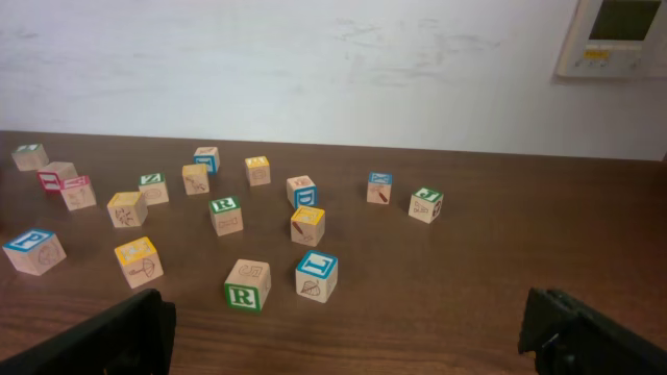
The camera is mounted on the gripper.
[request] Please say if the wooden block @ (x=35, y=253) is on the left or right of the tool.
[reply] left
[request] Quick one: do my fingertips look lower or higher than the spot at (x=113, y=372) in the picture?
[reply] higher
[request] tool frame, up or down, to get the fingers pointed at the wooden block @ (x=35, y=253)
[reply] down
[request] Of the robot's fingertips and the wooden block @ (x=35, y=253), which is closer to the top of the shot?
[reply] the wooden block @ (x=35, y=253)
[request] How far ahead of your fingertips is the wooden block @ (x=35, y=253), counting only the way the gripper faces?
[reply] about 7.6 in
